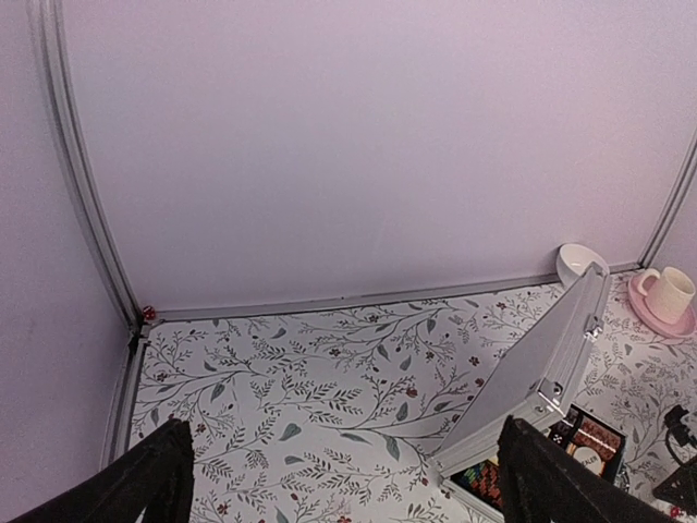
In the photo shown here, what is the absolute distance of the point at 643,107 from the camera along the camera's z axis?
49.8 centimetres

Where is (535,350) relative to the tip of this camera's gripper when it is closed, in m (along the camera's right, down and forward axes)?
(0.178, 0.036, 0.216)

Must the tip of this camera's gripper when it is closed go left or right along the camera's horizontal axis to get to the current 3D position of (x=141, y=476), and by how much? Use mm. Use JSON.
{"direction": "left", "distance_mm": 46}

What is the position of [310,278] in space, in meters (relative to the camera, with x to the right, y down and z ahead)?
(-0.056, 0.036, 0.610)

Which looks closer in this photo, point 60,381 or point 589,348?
point 589,348

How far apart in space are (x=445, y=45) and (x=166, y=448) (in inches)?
19.28

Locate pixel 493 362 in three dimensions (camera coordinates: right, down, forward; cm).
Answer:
(23.1, 16.4, 53.0)

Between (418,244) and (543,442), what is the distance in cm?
54.1

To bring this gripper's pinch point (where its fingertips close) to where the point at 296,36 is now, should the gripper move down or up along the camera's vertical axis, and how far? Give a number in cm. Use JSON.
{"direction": "up", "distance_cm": 30.7}

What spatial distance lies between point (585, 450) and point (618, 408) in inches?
5.58

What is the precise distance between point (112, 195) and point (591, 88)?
0.754 meters

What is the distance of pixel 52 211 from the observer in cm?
36.4

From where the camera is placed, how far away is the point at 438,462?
351mm

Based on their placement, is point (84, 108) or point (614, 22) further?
point (614, 22)

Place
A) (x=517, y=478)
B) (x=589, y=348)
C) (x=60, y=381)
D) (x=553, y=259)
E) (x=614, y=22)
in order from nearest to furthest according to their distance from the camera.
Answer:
(x=517, y=478)
(x=589, y=348)
(x=60, y=381)
(x=614, y=22)
(x=553, y=259)

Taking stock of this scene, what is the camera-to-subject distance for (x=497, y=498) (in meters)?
0.337

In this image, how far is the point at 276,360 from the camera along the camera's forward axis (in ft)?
1.715

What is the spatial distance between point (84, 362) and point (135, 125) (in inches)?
12.89

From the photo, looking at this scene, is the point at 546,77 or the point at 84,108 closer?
the point at 84,108

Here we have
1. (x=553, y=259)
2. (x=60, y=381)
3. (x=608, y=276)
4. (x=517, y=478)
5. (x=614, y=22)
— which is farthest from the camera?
(x=553, y=259)

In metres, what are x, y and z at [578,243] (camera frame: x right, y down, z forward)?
(0.498, -0.028, 0.685)

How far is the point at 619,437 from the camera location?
0.369m

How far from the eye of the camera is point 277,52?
1.266 ft

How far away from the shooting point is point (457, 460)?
32.0 centimetres

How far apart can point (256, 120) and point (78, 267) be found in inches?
12.60

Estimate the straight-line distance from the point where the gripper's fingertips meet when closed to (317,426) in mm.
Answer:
388

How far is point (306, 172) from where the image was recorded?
19.37 inches
